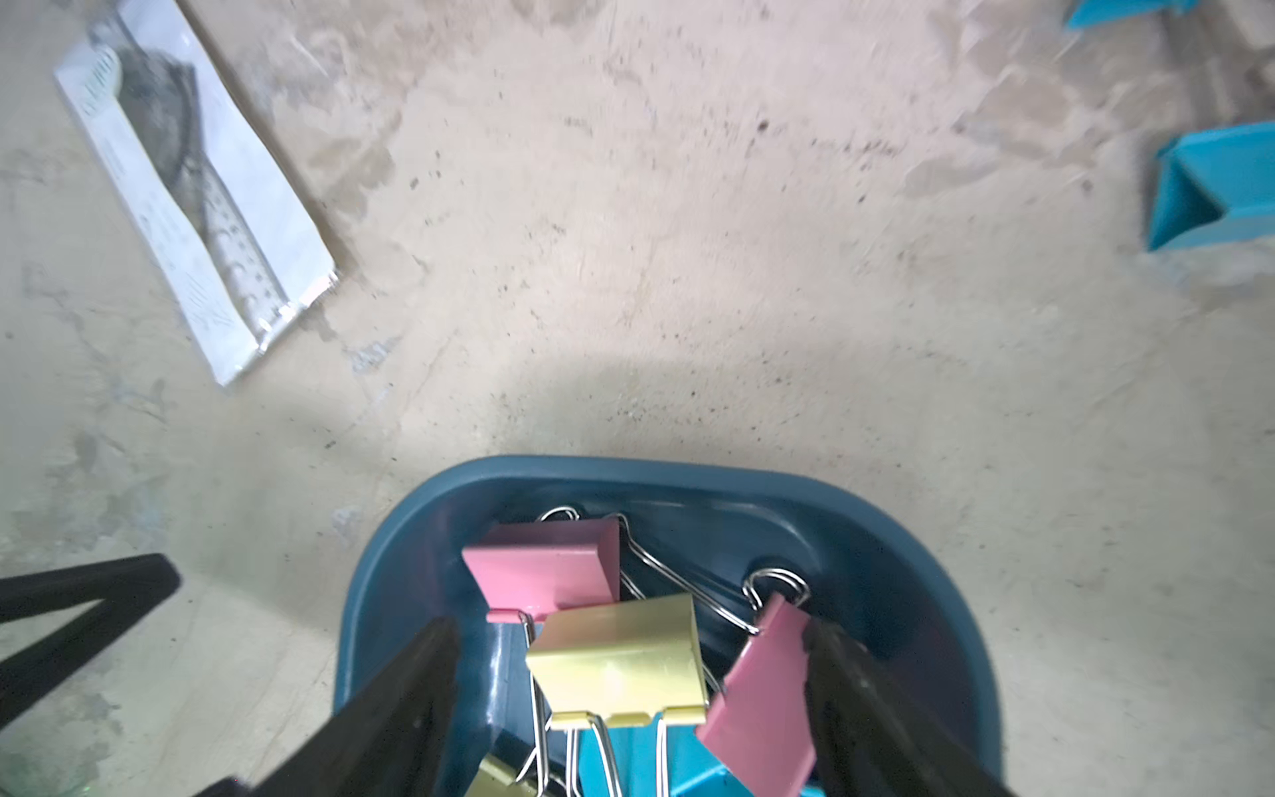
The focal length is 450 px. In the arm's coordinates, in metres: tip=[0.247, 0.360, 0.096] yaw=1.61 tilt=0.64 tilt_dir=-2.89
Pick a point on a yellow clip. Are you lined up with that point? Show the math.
Yellow clip: pixel (613, 659)
Where the gripper would land, going straight down: (663, 571)
Gap right in the picture ≈ -0.013 m
Gap up in the picture ≈ -0.019 m
Picture right, in the arm's axes = (cos(yaw), sin(yaw)) = (cos(1.61), sin(1.61)) = (-0.039, 0.999)
Picture up, in the arm's axes = (-sin(yaw), cos(yaw)) = (-0.999, -0.039)
Move = gap right × picture right + gap up × picture up = -0.013 × (-0.039, 0.999) + (-0.019) × (-0.999, -0.039) = (0.019, -0.012) m
New position = tip + move = (0.247, 0.360) + (0.019, -0.012) = (0.266, 0.348) m
Distance to move = √(0.019² + (-0.012)²) = 0.022 m
Lined up (within 0.02 m)? 0.022 ≥ 0.02, so no
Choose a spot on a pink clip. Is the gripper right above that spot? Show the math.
Pink clip: pixel (542, 568)
Where the gripper would land, going straight down: (663, 571)
Gap right in the picture ≈ -0.039 m
Gap up in the picture ≈ 0.005 m
Picture right, in the arm's axes = (cos(yaw), sin(yaw)) = (cos(1.61), sin(1.61)) = (-0.039, 0.999)
Picture up, in the arm's axes = (-sin(yaw), cos(yaw)) = (-0.999, -0.039)
Move = gap right × picture right + gap up × picture up = -0.039 × (-0.039, 0.999) + 0.005 × (-0.999, -0.039) = (-0.003, -0.039) m
New position = tip + move = (0.247, 0.360) + (-0.003, -0.039) = (0.244, 0.321) m
Distance to move = √((-0.003)² + (-0.039)²) = 0.039 m
Lined up (within 0.02 m)? 0.039 ≥ 0.02, so no
